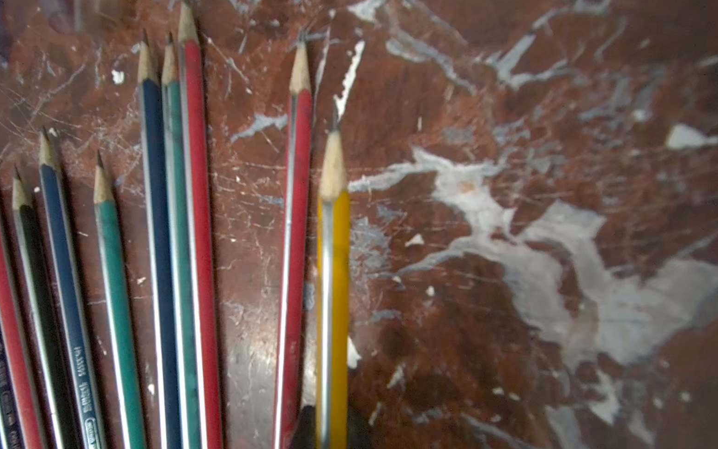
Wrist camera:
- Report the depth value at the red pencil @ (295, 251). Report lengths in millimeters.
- roughly 94 mm
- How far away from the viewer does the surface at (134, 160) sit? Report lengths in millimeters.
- roughly 113 mm
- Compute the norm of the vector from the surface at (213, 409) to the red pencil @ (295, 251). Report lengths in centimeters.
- roughly 6.1 cm
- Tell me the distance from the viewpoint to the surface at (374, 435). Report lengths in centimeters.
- roughly 9.3 cm
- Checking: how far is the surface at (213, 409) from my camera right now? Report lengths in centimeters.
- roughly 10.0 cm
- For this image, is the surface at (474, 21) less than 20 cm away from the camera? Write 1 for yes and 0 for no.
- 1
